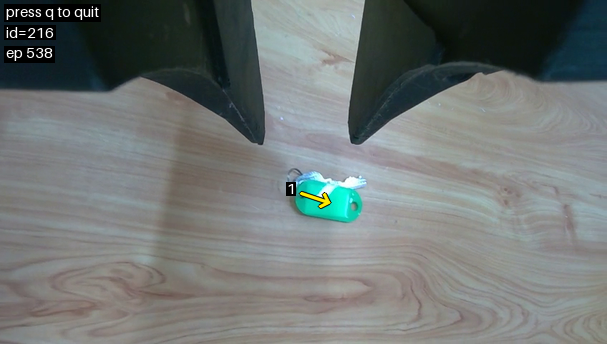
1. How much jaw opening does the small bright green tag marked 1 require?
Something like 21 mm.
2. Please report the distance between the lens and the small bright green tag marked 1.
Roughly 192 mm from the viewpoint.
